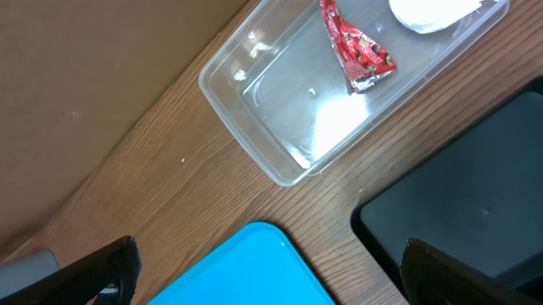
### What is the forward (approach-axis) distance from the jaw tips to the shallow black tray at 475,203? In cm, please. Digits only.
20.1

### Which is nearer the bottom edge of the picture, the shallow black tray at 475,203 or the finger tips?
the finger tips

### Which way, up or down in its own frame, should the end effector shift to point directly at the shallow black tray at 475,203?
down

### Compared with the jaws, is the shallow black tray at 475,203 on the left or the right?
right

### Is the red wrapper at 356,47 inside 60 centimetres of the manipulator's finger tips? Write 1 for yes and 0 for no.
1

